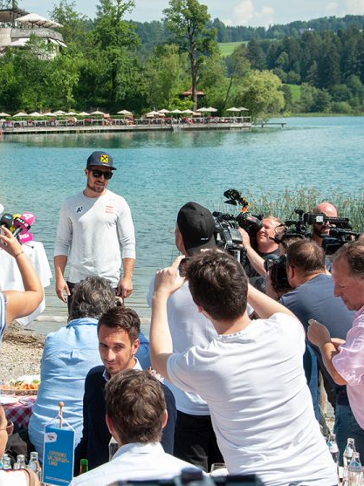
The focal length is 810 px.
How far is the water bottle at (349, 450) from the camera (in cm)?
343.4
